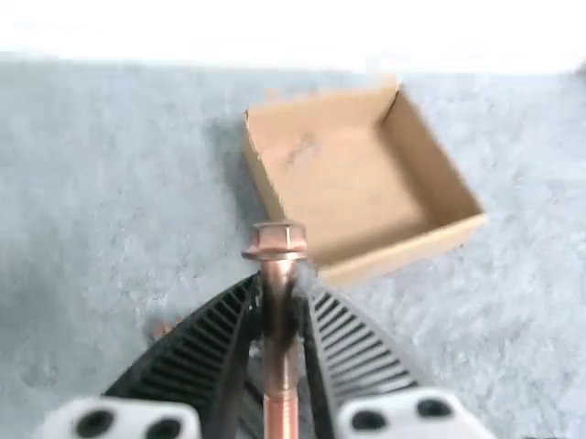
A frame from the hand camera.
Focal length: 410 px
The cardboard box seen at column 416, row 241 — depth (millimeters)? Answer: 308 millimeters
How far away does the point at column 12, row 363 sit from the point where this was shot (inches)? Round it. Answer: 11 inches
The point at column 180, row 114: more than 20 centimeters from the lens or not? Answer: yep
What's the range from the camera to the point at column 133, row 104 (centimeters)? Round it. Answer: 40 centimeters
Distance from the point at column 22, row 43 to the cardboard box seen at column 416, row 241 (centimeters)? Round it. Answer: 41 centimeters
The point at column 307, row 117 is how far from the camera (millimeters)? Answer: 373 millimeters
